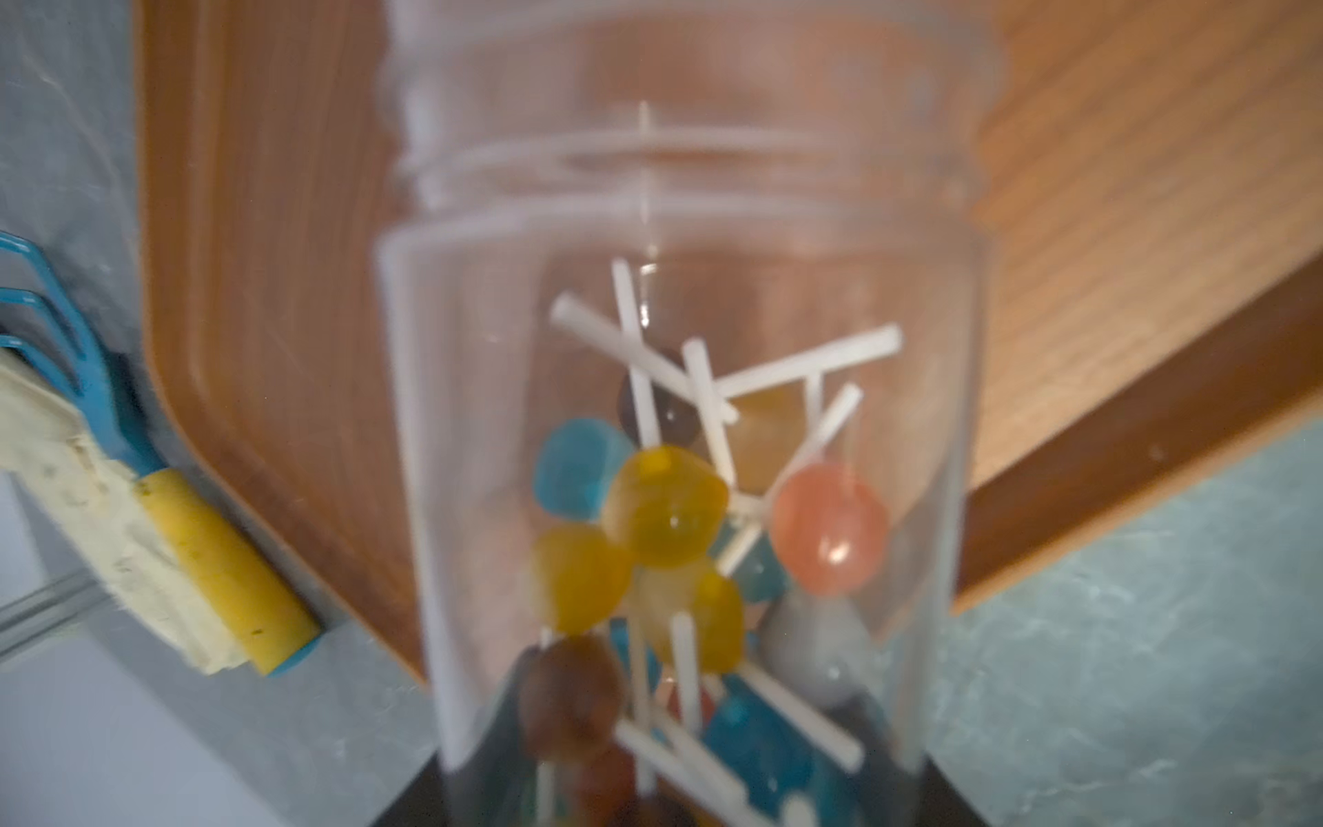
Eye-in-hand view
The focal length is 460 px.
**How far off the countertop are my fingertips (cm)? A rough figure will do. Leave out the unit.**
3

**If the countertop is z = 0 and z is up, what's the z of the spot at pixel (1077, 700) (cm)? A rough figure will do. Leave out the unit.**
0

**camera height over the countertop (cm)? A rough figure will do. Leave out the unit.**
10

